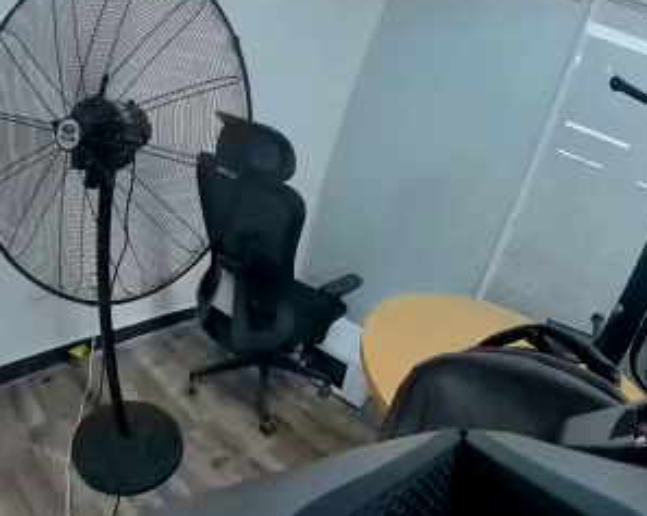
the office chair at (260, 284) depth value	115 cm
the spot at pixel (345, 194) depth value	183 cm
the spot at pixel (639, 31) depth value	84 cm
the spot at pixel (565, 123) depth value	111 cm
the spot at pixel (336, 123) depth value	183 cm
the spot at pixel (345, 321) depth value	179 cm
